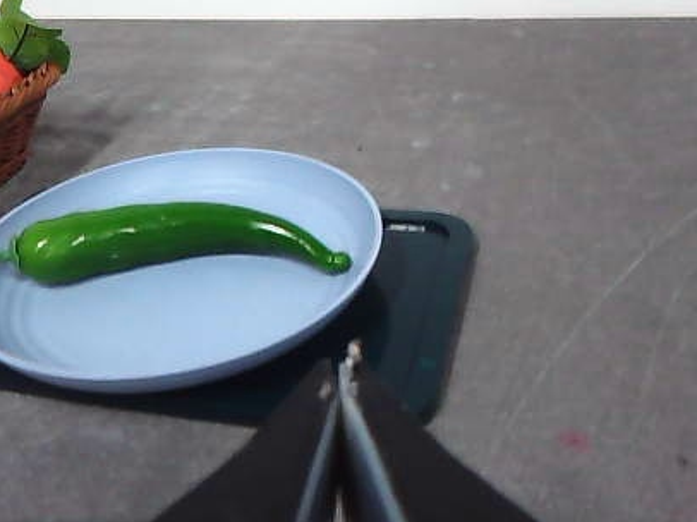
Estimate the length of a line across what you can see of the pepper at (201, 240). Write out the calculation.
Actual size ≈ 14.6 cm
Edge pixels: (8, 247), (312, 236)
Size in pixels = √((312 − 8)² + (247 − 236)²) = 304 px
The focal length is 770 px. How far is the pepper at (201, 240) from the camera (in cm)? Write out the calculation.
Depth = focal length × actual size / size in pixels = 770 × 14.6 / 304 = 37.0 cm
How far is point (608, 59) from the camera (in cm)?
61.0
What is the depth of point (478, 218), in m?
0.43
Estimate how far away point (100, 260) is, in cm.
38.1
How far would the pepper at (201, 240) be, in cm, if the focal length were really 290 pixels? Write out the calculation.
Depth = focal length × actual size / size in pixels = 290 × 14.6 / 304 = 13.9 cm
